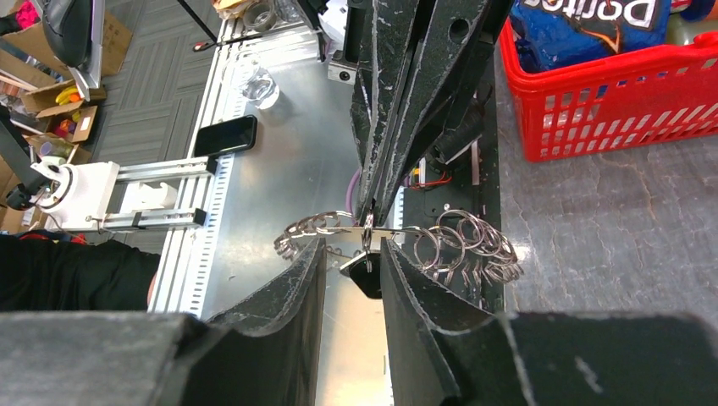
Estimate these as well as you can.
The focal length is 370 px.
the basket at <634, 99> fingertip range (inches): 14.8
